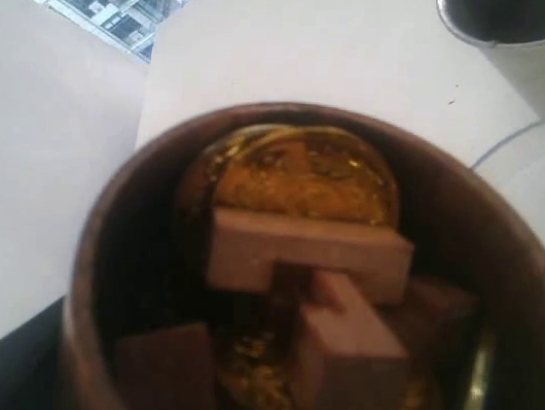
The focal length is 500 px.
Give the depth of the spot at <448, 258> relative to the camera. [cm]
10.2 cm
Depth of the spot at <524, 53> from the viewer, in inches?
7.7 in
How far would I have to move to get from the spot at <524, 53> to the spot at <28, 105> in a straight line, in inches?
20.1 in
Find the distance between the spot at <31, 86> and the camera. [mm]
557 mm
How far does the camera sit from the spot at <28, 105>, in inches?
21.6 in
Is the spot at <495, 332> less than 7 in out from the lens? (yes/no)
yes
